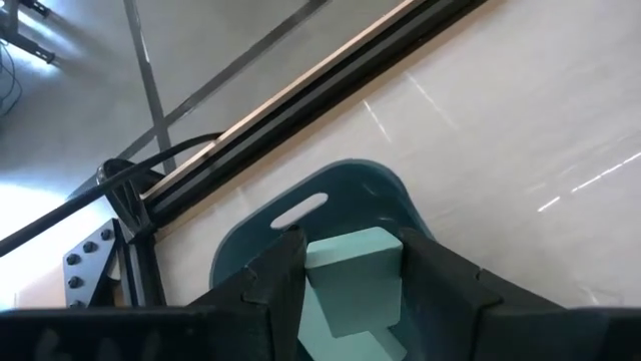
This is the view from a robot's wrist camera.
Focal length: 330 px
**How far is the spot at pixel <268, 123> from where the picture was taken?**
24 centimeters.

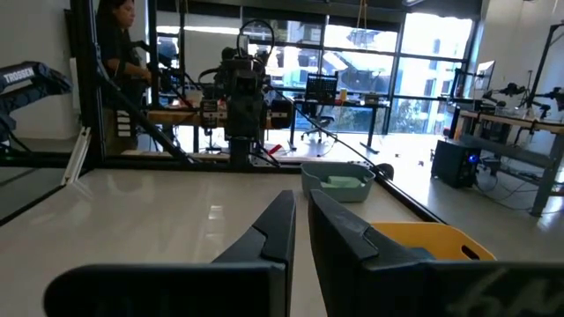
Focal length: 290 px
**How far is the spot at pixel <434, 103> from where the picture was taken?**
438 centimeters.

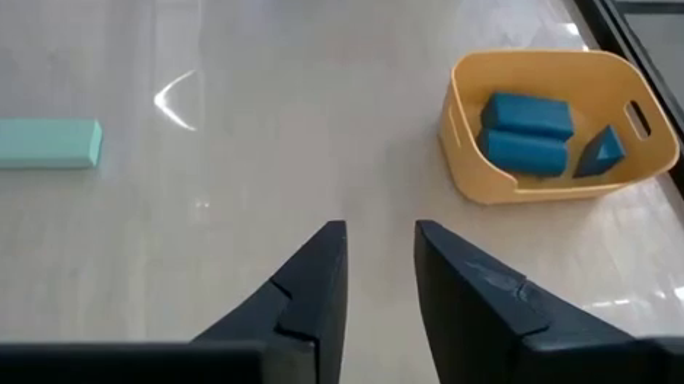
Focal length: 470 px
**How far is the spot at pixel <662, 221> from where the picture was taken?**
36 centimeters.

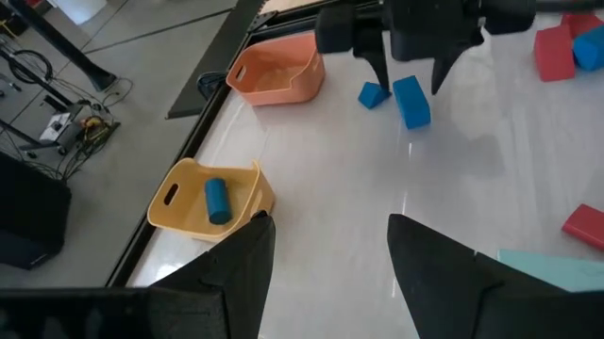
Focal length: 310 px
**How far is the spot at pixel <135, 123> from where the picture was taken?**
248 centimeters.

